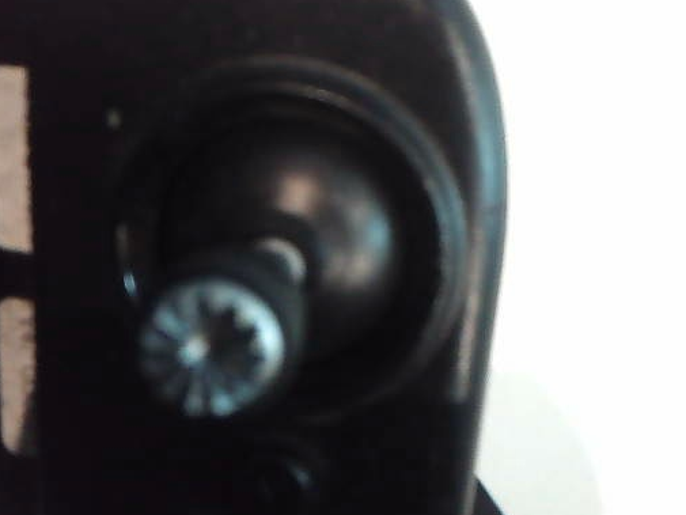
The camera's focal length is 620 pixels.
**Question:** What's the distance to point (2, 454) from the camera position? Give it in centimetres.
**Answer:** 7.8 cm

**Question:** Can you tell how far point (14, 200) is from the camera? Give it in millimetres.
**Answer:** 67 mm

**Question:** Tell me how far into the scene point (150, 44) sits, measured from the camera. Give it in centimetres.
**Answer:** 5.5 cm

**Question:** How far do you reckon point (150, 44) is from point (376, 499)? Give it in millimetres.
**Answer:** 48 mm

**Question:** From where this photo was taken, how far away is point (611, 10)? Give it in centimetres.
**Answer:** 8.2 cm

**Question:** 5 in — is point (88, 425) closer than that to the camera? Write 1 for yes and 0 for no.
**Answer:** 1

